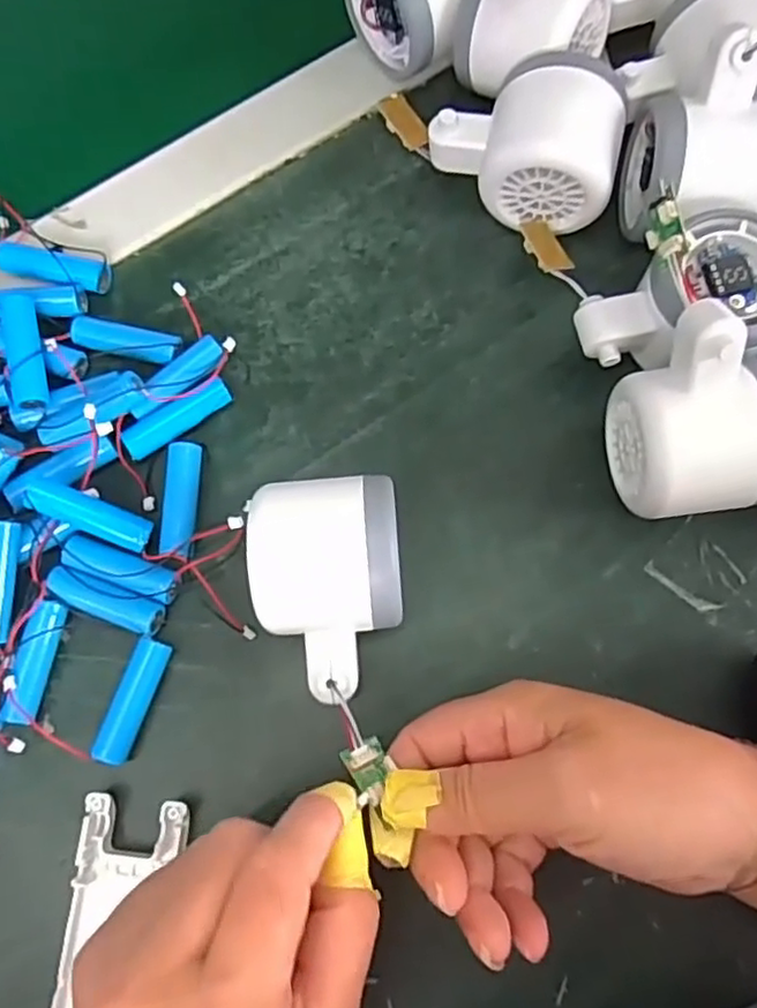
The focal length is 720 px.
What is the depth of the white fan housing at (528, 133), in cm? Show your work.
Edges: (428, 140), (623, 140)
Real size ~ 8.9 cm
Size in the image = 623 - 428 = 195 px
Distance from the camera = focal length * real size / size in the image = 720 * 8.9 / 195 = 32.9 cm
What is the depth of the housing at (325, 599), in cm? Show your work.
Edges: (329, 477), (329, 705)
Real size ~ 8.9 cm
Size in the image = 705 - 477 = 228 px
Distance from the camera = focal length * real size / size in the image = 720 * 8.9 / 228 = 28.1 cm
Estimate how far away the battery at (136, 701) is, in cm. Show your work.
Edges: (157, 641), (105, 764)
Real size ~ 5.4 cm
Size in the image = sqrt((157 - 105)**2 + (764 - 641)**2) = 134 px
Distance from the camera = focal length * real size / size in the image = 720 * 5.4 / 134 = 29.0 cm
